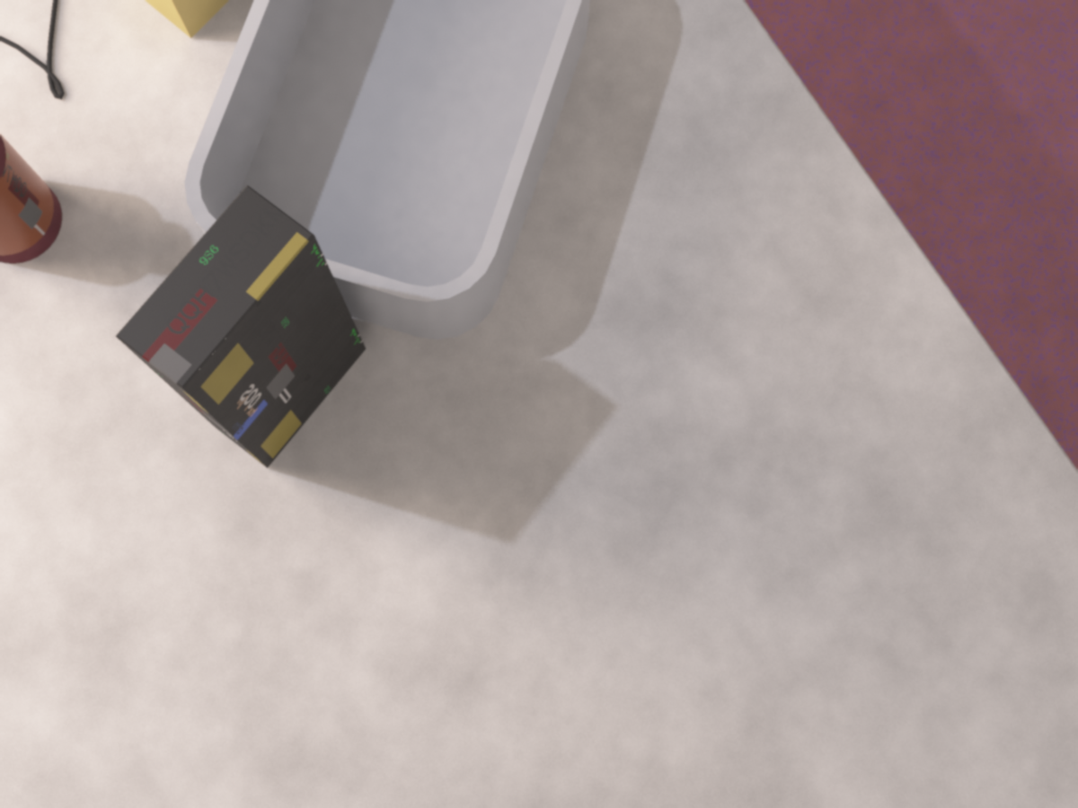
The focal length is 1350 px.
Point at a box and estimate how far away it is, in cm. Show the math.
Pixel: (249, 327)
Edge pixels: (189, 404), (321, 252)
Size in pixels = sqrt((321 - 189)^2 + (404 - 252)^2) = 201 px
Physical size: about 8.9 cm
Depth = focal length * physical size / size in pixels = 1350 * 8.9 / 201 = 59.8 cm
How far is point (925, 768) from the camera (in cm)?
70.9
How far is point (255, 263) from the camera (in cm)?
57.7
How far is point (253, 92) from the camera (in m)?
0.751
